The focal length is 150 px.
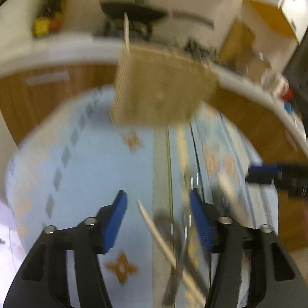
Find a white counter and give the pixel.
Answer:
(48,54)

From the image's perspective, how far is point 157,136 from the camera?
0.288 m

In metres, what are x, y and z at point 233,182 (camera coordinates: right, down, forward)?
(0.172, 0.061, 0.280)

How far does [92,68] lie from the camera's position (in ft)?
1.084

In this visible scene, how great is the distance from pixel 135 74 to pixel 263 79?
1164 millimetres

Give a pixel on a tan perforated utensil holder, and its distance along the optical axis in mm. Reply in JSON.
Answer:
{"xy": [162, 88], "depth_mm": 220}

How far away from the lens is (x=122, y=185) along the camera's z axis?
20.5cm

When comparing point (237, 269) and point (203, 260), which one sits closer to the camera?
point (237, 269)

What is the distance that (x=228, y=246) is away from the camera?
0.171 feet

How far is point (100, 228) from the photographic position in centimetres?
7.0

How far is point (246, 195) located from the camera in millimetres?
268

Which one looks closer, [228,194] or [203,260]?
[203,260]

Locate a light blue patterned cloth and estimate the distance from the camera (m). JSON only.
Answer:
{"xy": [83, 166], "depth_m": 0.202}

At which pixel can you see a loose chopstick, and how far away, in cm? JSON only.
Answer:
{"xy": [156, 234], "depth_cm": 17.5}

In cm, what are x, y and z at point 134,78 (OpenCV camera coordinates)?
(-2.9, -11.1, 19.2)

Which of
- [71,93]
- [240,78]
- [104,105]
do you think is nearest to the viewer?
[104,105]

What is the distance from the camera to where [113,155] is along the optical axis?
0.231 m

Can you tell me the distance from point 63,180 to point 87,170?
0.040 metres

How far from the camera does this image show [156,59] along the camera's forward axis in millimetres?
171

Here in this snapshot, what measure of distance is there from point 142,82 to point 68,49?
0.263 metres

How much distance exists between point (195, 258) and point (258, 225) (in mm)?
180
